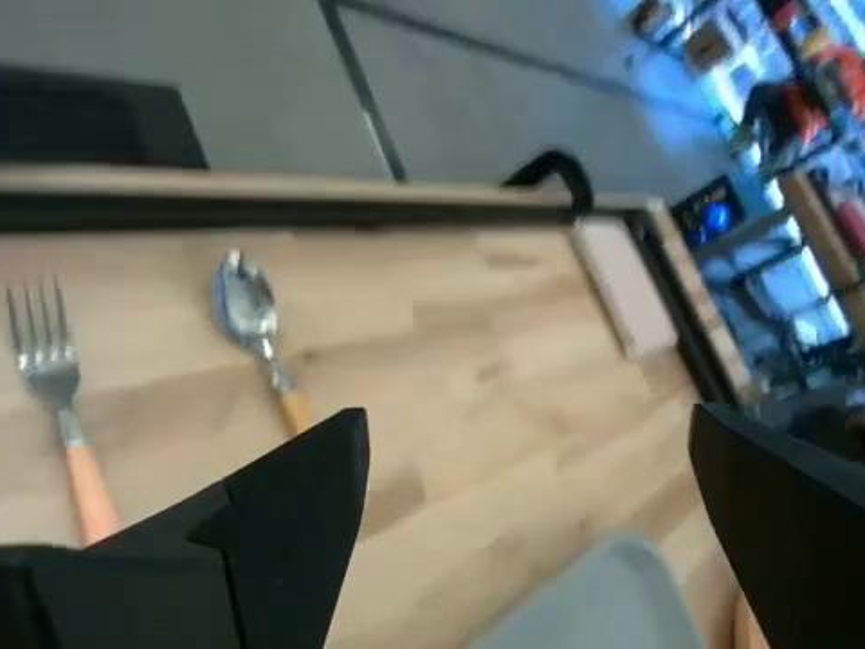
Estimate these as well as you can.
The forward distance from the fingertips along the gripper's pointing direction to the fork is 7.3in.
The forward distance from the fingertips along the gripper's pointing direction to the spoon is 10.3in.
